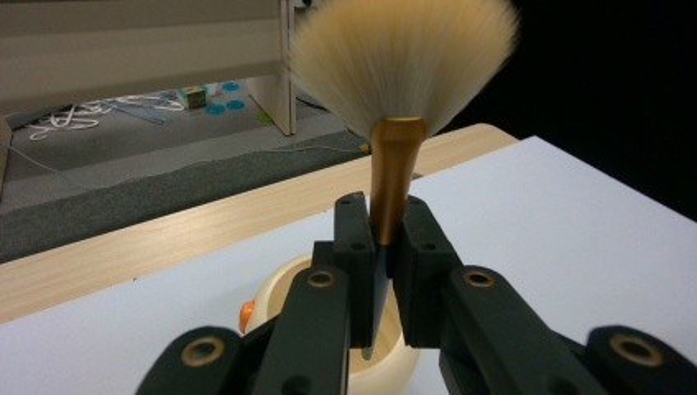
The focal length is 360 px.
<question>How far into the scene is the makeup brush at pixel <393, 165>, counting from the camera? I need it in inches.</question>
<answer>It's roughly 3.3 inches from the lens.</answer>
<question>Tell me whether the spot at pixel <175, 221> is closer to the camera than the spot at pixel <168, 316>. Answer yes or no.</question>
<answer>No.</answer>
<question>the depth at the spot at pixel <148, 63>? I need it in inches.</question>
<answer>Maybe 50.3 inches.</answer>
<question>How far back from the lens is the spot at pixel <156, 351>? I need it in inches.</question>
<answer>About 10.8 inches from the camera.</answer>
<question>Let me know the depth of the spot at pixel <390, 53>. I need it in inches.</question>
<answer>It's roughly 2.8 inches from the lens.</answer>
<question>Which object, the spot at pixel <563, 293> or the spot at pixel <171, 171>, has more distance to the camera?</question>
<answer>The farther one is the spot at pixel <171, 171>.</answer>
